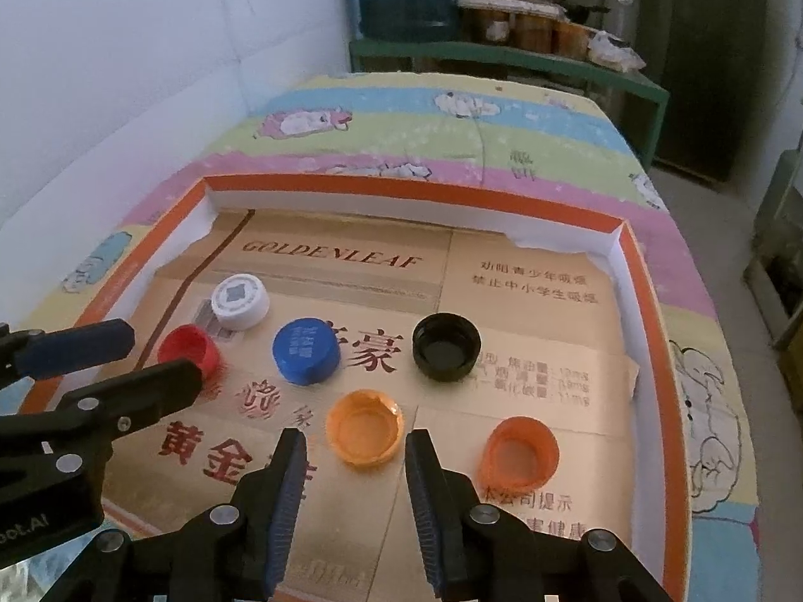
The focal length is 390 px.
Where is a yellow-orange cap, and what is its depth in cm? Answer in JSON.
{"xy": [364, 425], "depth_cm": 15.7}
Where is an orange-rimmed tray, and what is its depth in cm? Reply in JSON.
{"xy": [650, 311], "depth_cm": 15.5}
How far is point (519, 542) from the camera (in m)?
0.064
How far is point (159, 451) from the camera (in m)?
0.161
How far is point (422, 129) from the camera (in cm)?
36.0
